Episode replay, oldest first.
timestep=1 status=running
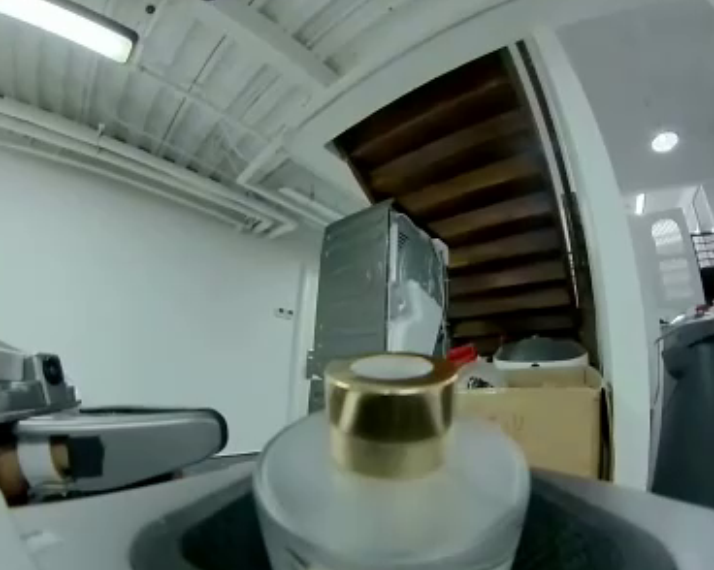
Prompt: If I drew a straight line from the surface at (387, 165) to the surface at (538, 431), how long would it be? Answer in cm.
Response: 197

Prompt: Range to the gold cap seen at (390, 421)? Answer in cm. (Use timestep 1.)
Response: 5

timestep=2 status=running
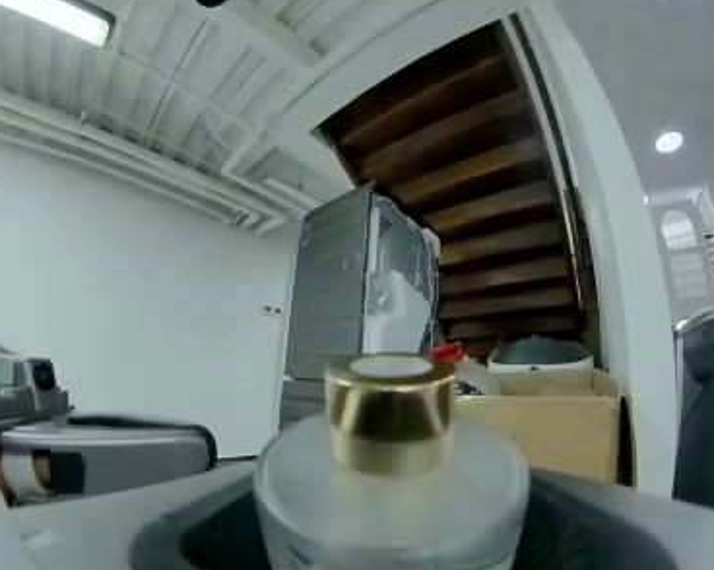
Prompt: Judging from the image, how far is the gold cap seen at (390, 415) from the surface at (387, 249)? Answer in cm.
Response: 116

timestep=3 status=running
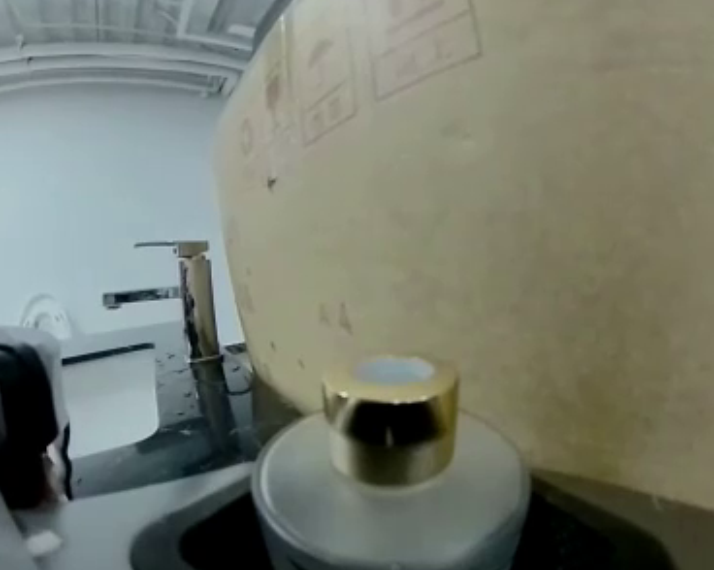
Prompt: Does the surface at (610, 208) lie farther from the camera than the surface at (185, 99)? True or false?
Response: false

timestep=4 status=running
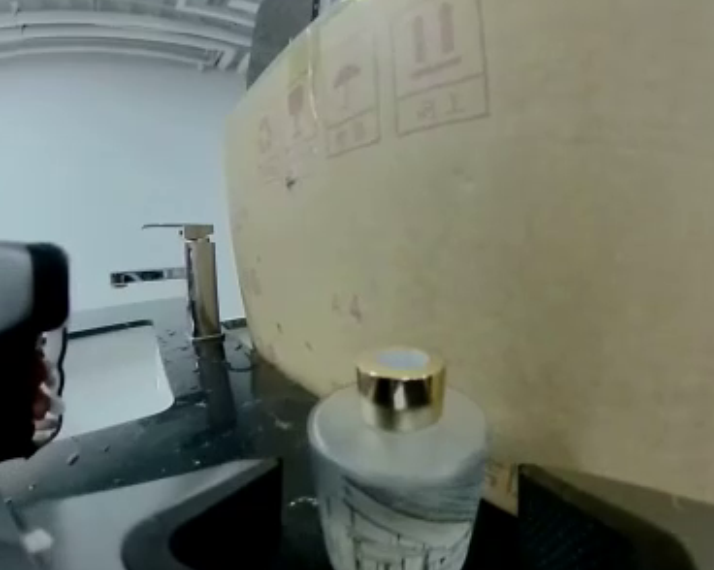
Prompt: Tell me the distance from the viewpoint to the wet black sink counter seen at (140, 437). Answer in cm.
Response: 19

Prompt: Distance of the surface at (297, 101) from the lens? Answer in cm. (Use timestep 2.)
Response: 157

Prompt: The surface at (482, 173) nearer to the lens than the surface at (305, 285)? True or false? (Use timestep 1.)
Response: true

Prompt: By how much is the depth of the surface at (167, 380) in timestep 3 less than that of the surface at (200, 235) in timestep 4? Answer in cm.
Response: 8

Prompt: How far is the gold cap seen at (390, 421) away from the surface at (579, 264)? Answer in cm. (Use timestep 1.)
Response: 277

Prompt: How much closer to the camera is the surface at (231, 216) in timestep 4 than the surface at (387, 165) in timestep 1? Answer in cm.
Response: 170

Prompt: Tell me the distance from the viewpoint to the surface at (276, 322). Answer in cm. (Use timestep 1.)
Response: 298

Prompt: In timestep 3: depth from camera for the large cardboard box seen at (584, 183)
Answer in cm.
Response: 6

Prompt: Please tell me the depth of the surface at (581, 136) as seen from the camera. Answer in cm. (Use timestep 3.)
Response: 6

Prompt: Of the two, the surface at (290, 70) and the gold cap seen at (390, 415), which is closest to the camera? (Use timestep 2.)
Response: gold cap seen at (390, 415)

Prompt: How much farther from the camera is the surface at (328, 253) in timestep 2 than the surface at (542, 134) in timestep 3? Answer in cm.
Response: 121

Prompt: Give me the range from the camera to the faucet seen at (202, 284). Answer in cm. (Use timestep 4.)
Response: 41

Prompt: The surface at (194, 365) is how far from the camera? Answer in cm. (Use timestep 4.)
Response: 33

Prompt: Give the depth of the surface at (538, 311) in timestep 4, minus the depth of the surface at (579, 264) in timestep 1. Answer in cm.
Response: -197

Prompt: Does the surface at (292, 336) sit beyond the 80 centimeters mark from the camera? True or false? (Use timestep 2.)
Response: true

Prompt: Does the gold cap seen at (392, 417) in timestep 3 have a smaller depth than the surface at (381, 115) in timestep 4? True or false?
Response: true

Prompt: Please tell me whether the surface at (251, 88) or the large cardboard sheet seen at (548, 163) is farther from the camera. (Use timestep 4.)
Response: surface at (251, 88)

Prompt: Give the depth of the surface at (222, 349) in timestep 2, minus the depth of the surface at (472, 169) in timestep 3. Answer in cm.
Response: 242

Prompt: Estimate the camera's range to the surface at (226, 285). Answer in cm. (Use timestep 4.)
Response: 246

